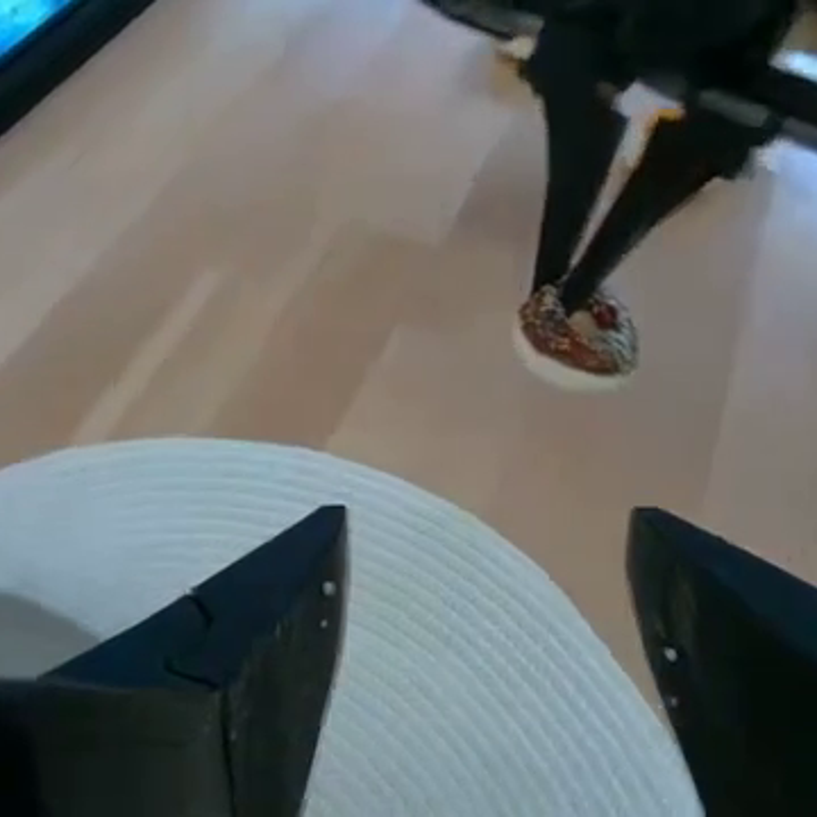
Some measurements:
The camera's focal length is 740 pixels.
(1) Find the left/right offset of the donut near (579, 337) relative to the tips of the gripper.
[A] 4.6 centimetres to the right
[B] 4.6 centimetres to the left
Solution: A
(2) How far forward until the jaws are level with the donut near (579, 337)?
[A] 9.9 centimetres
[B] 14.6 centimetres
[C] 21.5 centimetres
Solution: B
